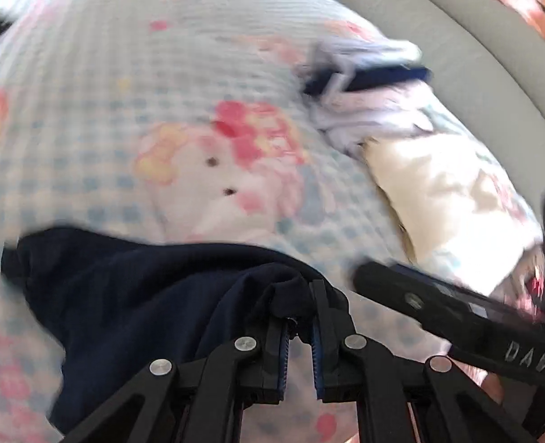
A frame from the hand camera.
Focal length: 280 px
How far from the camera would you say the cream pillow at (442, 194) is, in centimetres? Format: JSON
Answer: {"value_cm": 35.7}
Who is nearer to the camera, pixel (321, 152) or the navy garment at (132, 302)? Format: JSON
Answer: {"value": "navy garment at (132, 302)"}
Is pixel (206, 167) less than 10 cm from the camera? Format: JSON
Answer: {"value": false}
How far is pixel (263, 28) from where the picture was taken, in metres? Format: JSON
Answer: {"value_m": 0.505}
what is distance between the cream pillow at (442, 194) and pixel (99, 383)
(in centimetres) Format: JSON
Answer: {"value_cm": 45.3}
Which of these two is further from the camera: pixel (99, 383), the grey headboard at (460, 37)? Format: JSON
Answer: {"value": "grey headboard at (460, 37)"}
